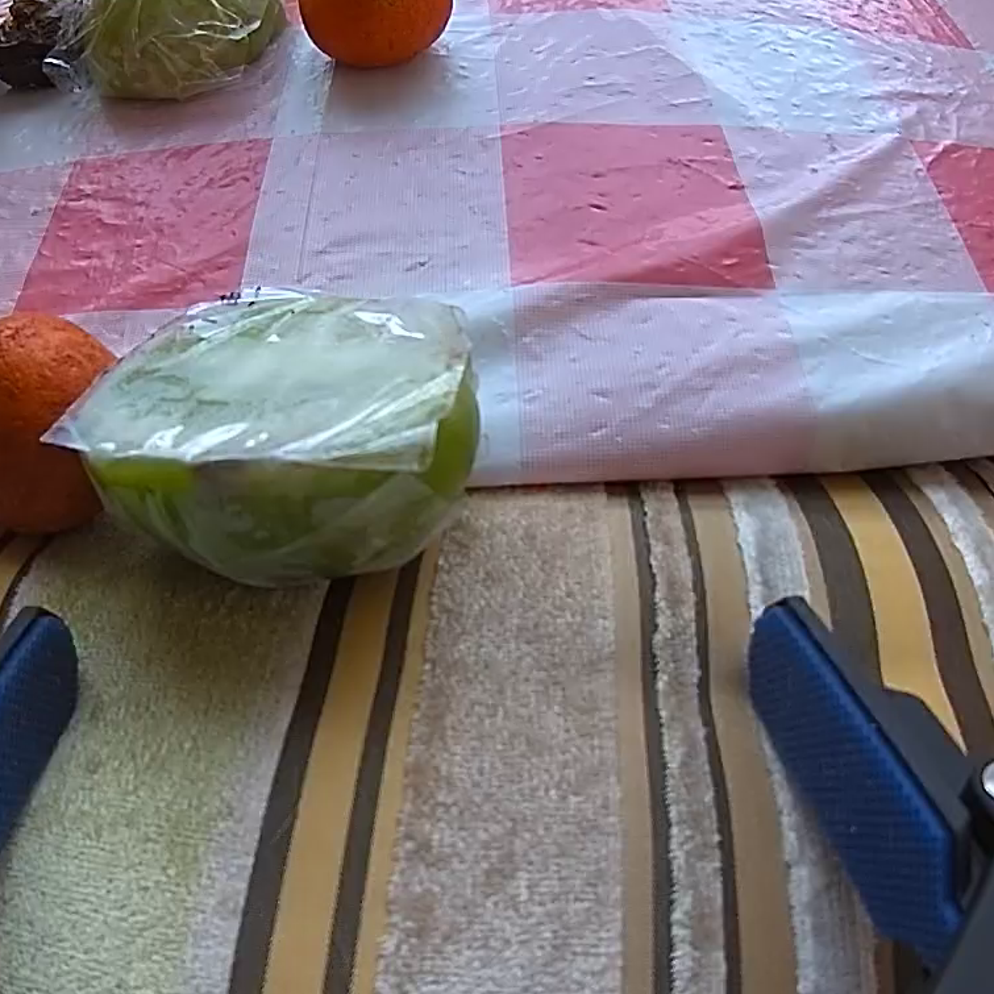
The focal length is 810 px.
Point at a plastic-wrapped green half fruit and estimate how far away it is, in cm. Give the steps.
Location: (282, 435)
Edges: (89, 468), (476, 407)
Apparent size = √((476 − 89)² + (468 − 407)²) = 392 px
Physical size ≈ 5.3 cm
Depth = focal length × physical size / apparent size = 810 × 5.3 / 392 = 11.0 cm
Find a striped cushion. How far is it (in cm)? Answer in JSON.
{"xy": [428, 898], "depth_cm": 8.0}
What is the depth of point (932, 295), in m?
0.153
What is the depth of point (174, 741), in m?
0.097
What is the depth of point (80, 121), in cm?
21.3
